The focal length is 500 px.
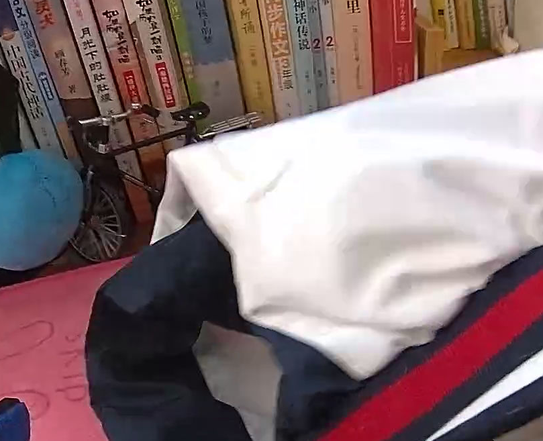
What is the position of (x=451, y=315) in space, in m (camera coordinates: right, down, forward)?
(0.045, 0.022, 0.117)

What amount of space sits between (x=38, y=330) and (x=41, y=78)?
6.21 inches

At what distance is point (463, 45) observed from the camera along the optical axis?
352 millimetres

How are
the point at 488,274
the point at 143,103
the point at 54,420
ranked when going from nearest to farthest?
the point at 488,274, the point at 54,420, the point at 143,103

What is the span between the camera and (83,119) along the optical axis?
296mm

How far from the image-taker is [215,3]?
0.966 feet

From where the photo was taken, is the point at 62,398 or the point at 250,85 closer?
the point at 62,398

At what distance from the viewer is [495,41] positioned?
345mm

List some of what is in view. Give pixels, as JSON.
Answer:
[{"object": "jacket", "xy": [419, 252]}]

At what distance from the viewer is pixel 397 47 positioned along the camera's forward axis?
288 millimetres

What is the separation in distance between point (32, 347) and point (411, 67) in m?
0.288

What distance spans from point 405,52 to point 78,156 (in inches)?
8.36

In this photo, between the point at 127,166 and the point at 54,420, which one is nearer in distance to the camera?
the point at 54,420

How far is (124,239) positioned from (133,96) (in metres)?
0.096

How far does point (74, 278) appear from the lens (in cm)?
31.4

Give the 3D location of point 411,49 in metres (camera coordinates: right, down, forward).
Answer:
(0.086, -0.104, 0.284)

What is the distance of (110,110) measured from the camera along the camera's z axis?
0.301 metres

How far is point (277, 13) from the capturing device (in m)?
0.296
